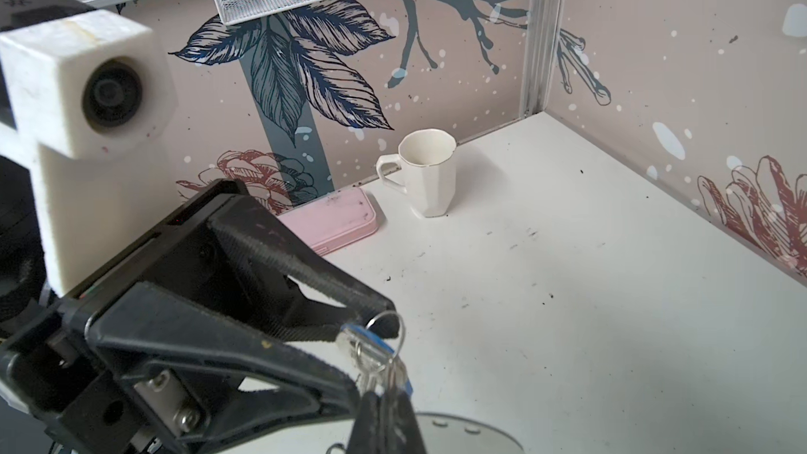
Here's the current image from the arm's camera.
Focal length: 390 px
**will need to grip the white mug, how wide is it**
About 10.7 centimetres

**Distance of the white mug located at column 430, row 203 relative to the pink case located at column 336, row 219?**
About 14.9 centimetres

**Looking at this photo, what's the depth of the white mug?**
About 58.8 centimetres

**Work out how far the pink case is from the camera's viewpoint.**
About 60.0 centimetres

